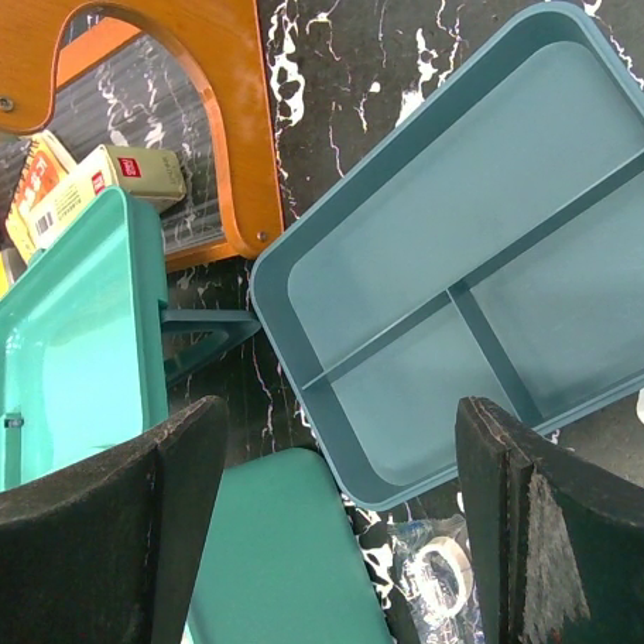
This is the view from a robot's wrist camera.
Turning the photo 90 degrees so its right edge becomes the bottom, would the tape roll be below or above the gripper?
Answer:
below
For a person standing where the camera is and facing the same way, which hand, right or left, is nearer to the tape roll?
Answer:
right
